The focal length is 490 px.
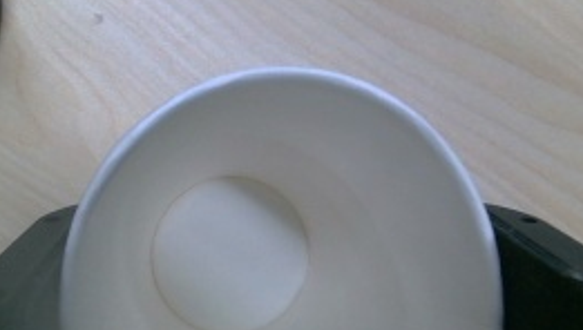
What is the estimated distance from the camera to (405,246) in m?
0.102

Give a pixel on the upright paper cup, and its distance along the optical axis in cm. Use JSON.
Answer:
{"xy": [273, 268], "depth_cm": 16.5}

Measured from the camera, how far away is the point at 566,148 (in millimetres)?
193

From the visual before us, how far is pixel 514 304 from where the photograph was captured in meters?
0.084

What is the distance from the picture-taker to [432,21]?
18.6 centimetres

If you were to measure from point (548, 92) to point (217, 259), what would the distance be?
0.136 metres

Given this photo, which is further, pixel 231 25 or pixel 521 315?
pixel 231 25

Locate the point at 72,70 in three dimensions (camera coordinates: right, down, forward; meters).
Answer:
(-0.075, -0.033, 0.161)

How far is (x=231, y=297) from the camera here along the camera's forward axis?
0.162m

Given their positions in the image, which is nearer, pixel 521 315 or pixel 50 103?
pixel 521 315

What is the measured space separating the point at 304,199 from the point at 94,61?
0.281ft

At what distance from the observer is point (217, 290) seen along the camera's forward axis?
16.1cm

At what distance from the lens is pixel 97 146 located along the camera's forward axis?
0.161 m

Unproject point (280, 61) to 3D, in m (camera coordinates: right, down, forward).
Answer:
(-0.005, -0.036, 0.175)

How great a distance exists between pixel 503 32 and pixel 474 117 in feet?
0.108

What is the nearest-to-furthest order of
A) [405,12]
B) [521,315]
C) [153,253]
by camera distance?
[521,315] < [153,253] < [405,12]

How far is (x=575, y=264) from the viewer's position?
0.249ft

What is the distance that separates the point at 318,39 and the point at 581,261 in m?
0.122

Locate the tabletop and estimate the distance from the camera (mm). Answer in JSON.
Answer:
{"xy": [550, 68], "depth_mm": 193}
